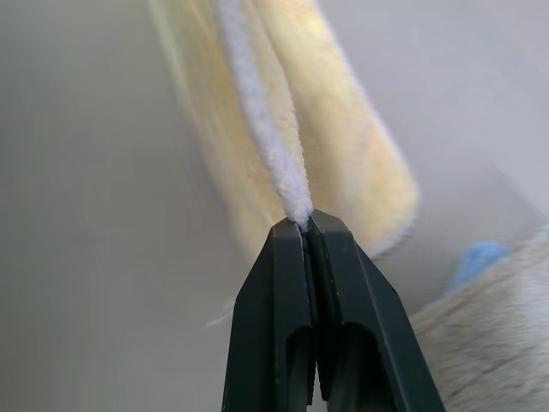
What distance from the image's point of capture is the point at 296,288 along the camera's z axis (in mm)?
64

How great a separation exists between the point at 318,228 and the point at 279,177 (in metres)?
0.02

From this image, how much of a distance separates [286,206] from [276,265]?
0.95 inches

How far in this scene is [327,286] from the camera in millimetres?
66

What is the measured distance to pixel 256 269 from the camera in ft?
0.23

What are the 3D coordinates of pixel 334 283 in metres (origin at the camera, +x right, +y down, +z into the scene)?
(0.012, 0.015, 0.064)

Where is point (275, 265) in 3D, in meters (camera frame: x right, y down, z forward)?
(0.001, 0.012, 0.068)

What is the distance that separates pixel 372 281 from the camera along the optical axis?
6.7cm

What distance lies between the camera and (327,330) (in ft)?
0.21

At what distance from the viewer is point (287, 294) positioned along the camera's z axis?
6.3 cm

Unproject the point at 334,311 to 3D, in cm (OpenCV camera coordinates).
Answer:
(1.2, 1.9, 6.1)

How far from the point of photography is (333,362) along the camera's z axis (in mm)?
63

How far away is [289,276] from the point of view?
0.07m

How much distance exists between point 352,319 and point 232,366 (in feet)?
0.07

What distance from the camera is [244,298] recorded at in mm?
65
